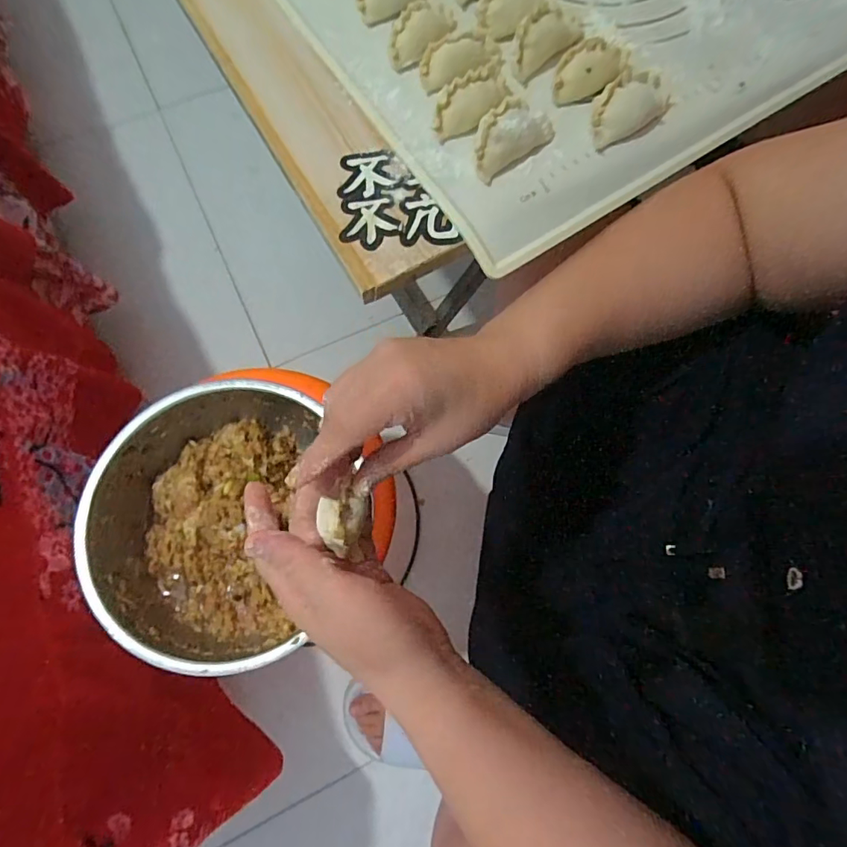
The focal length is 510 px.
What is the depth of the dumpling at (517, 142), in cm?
31.8
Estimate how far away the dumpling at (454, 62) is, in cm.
33.2
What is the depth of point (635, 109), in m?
0.313
